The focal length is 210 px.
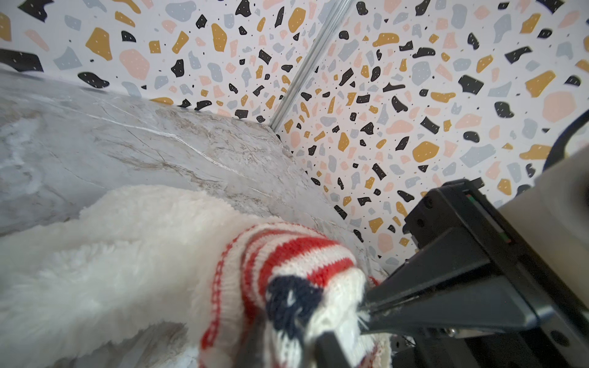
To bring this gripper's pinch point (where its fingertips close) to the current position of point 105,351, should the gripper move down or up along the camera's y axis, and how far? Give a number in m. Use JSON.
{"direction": "down", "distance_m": 0.100}

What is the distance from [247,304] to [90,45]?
596mm

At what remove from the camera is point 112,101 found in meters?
0.44

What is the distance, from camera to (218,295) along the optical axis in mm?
88

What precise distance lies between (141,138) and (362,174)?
0.63 metres

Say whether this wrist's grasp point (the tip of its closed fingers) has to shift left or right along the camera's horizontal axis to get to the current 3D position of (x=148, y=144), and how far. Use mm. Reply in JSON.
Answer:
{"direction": "left", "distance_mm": 287}

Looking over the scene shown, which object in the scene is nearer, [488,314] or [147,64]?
[488,314]

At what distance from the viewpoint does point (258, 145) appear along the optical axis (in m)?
0.68

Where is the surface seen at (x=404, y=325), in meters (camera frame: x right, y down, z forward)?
(0.055, 0.060, 0.100)

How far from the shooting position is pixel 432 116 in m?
0.61

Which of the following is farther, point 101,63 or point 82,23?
point 101,63

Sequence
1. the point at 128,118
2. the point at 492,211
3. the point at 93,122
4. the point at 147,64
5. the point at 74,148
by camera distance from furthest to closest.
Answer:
1. the point at 147,64
2. the point at 128,118
3. the point at 93,122
4. the point at 74,148
5. the point at 492,211

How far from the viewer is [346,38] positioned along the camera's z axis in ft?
2.32

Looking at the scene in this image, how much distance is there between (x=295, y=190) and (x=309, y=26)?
1.666 ft

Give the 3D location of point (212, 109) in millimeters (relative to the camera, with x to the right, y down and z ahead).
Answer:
(-254, -257, 672)

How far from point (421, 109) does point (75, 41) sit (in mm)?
835

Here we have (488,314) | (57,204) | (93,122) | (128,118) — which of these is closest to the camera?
(488,314)

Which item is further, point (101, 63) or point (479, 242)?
point (101, 63)

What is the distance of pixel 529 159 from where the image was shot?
0.51 metres

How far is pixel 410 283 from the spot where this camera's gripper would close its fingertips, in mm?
63

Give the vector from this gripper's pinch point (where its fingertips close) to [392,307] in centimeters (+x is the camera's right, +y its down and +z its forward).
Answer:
(5.2, 0.3, 1.0)

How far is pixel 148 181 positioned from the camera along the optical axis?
1.189ft

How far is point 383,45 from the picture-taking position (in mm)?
654

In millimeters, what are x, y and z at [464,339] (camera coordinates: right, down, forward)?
(108, 84, 127)

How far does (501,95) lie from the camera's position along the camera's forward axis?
1.732ft

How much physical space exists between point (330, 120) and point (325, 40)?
0.26 m

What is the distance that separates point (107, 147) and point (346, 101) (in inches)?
26.60
